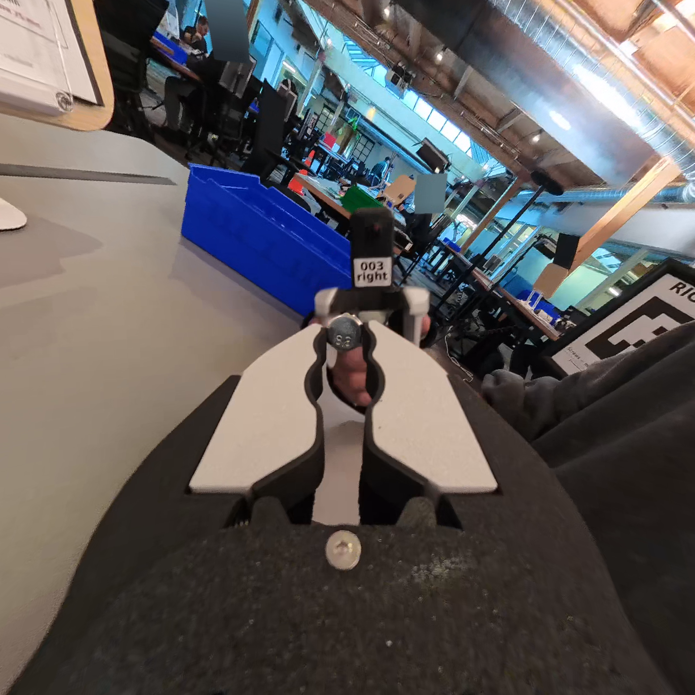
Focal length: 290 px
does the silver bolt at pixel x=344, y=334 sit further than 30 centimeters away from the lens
no
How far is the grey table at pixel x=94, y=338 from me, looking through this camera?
24.5 centimeters
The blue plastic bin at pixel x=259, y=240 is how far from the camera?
42.2 centimeters
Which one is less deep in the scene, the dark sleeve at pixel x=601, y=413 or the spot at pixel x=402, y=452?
the spot at pixel x=402, y=452
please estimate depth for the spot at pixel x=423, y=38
455.8 centimeters
